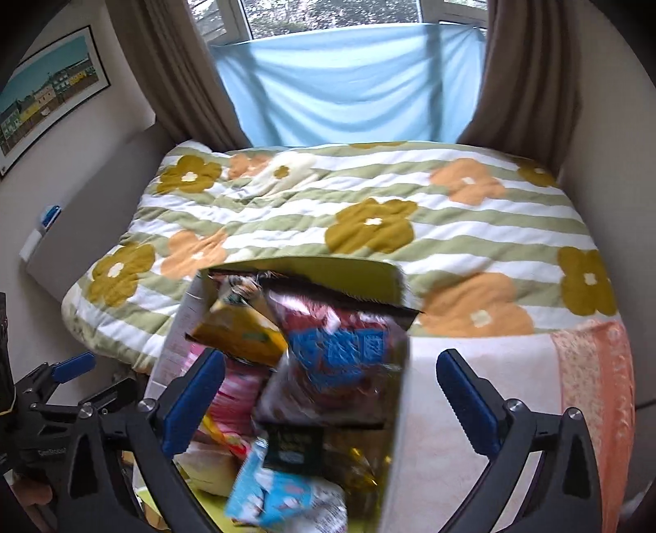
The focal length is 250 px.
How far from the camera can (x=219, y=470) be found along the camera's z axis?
18.6 centimetres

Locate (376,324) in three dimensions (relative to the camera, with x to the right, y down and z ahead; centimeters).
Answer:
(3.1, 2.9, 15.7)

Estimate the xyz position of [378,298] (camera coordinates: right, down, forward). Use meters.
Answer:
(0.054, 0.021, 0.266)

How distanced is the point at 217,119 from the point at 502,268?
146.6cm

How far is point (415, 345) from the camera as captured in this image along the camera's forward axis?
1.064ft

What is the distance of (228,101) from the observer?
1031mm

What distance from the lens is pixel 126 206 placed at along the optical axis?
2.804 ft

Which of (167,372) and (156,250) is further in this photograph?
(156,250)

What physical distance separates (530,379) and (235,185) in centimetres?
111.7

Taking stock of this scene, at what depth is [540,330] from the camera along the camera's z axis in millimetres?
423

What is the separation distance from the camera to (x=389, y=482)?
128 mm

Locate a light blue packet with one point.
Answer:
(271, 496)

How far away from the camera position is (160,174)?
0.919m

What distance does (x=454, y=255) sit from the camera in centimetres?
58.3

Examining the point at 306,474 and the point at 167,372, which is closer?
the point at 306,474

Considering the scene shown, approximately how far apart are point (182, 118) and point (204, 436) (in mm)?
1491

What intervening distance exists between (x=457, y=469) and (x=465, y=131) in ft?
4.160

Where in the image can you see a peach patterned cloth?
[574,390]

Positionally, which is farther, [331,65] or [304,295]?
[331,65]
